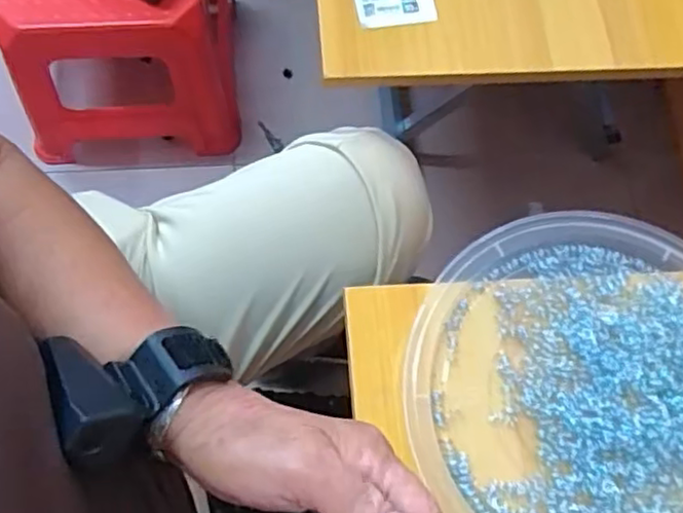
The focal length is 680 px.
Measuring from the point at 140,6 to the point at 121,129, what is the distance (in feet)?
0.638

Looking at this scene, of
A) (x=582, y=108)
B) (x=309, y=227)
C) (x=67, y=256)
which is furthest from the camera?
(x=582, y=108)

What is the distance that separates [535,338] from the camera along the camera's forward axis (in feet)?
1.435

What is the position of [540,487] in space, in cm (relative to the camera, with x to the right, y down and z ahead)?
(11.5, 13.4, 40.8)

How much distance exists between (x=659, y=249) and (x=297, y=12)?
770mm

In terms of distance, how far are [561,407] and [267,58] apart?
805 mm

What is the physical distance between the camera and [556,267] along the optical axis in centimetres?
45.4

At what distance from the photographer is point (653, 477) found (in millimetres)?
413

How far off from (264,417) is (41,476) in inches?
3.69

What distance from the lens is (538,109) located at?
1.052 meters

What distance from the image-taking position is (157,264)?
478mm

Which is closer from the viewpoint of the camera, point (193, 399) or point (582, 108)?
point (193, 399)

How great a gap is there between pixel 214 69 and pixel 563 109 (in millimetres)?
520

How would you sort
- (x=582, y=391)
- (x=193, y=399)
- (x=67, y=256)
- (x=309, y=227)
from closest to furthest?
(x=193, y=399)
(x=67, y=256)
(x=582, y=391)
(x=309, y=227)

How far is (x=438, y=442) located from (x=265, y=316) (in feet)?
0.485

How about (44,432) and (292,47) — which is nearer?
(44,432)

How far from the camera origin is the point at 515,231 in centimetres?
45.2

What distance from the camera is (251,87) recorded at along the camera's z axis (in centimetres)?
107.8

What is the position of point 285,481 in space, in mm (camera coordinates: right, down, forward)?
(-24, 92, 281)

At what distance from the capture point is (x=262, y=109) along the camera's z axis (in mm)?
1064

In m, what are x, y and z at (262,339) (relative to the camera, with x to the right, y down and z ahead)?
(-0.057, 0.059, 0.488)

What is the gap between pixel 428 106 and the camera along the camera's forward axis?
3.017 feet

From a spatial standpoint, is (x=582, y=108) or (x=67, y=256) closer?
(x=67, y=256)
